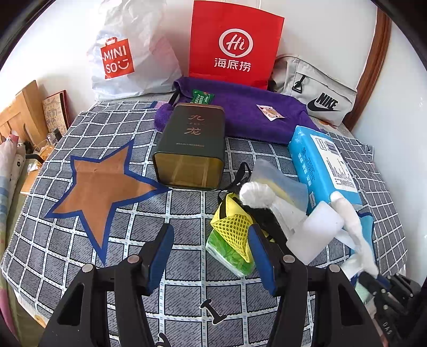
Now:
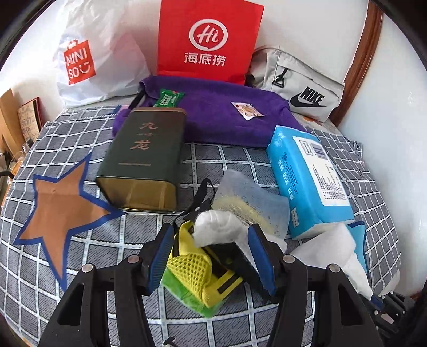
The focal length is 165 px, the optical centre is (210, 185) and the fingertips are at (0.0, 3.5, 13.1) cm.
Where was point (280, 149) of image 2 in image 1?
[299, 145]
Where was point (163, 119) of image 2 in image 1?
[208, 113]
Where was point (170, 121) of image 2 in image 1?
[214, 115]
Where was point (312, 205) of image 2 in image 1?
[326, 188]
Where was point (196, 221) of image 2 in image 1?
[241, 189]
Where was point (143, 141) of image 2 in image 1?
[194, 128]
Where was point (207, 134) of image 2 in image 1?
[238, 130]
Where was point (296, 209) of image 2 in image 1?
[314, 193]
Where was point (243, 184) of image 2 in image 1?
[271, 171]
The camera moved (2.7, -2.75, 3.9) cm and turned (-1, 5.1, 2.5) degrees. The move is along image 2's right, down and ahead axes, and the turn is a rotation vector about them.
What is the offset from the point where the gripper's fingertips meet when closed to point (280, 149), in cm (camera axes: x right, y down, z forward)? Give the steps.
Match in image 1: (299, 145)
Lens distortion: too large to triangulate
Depth: about 21.6 cm
Right of the camera: about 9.9 cm
Down from the camera: about -5.2 cm
Offset = (right, down, depth) - fingertips = (9.9, -5.2, 21.6) - (0.0, 3.5, 13.1) = (9.9, -8.7, 8.5) cm
Between the fingers? no
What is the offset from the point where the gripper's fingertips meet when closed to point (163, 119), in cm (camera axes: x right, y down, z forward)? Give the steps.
Match in image 1: (208, 113)
Lens distortion: too large to triangulate
Depth: about 17.6 cm
Right of the camera: about -5.5 cm
Down from the camera: about -7.8 cm
Offset = (right, down, depth) - fingertips = (-5.5, -7.8, 17.6) - (0.0, 3.5, 13.1) = (-5.5, -11.3, 4.5) cm
Between the fingers? no
